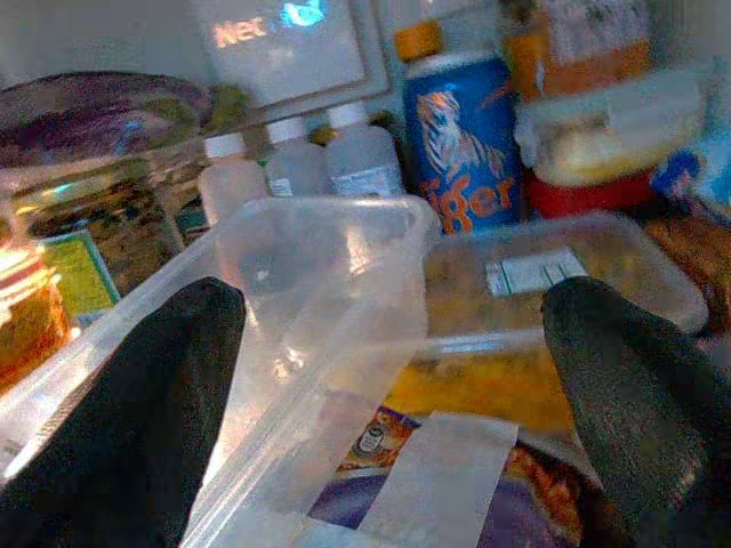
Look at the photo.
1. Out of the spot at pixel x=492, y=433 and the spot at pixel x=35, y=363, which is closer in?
The spot at pixel x=492, y=433.
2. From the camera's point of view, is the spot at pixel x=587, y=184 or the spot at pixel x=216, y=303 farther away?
The spot at pixel x=587, y=184.
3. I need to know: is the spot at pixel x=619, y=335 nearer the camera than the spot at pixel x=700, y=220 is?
Yes.
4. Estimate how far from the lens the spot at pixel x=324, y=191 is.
Around 12 in.
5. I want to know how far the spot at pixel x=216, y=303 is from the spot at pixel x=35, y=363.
Around 8 in.
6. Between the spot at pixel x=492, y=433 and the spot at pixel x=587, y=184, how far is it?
Around 6 in.
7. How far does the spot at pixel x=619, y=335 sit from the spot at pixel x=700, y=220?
Around 7 in.
